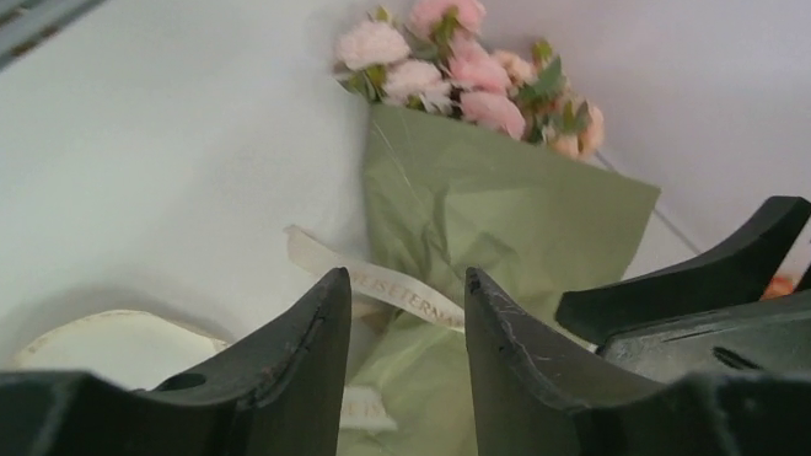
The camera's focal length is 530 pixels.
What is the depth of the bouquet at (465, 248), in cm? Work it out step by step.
Physical span ≈ 20.9 cm
Opposite edges: (371, 247), (636, 250)
Span in pixels = √((636 − 371)² + (250 − 247)²) = 265 px
Depth = focal length × physical span ÷ span in pixels = 530 × 20.9 ÷ 265 = 41.8 cm
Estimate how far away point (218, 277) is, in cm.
38.7
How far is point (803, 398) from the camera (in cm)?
3.2
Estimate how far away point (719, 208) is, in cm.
73.0
